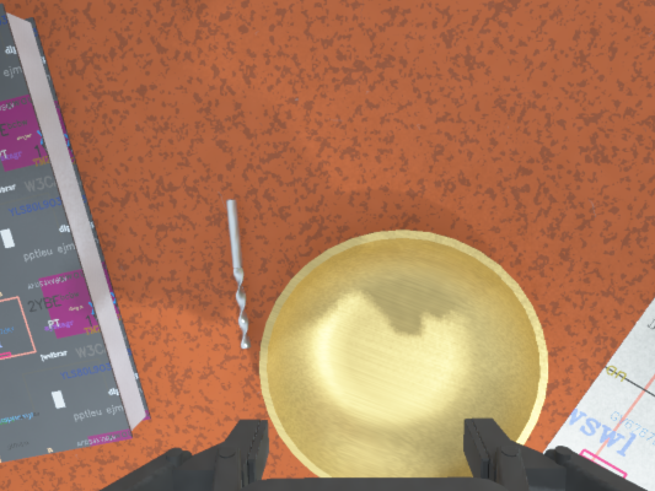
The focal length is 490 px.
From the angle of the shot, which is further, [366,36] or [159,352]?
[159,352]

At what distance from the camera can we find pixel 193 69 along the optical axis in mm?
203

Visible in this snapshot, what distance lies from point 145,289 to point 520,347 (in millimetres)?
161

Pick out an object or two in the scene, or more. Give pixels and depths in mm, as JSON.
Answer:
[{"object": "bowl", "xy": [400, 356], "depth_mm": 208}]

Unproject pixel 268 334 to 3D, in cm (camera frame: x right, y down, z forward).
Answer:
(-2.3, 3.5, 19.1)

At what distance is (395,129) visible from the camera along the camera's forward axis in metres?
0.198

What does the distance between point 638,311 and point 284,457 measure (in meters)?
0.167

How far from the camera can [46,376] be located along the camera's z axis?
0.693 feet

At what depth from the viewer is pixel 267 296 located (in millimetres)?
214

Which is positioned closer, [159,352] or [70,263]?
[70,263]

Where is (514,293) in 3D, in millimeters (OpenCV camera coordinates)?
(70, 18, 179)

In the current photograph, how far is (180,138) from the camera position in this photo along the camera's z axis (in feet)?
0.682

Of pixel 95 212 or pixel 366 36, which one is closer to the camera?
pixel 366 36

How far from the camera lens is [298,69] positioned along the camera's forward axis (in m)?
0.199

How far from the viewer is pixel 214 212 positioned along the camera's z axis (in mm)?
211

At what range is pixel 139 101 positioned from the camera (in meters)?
0.207

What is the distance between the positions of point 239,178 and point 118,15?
8.2cm

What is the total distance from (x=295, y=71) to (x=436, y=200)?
0.078m
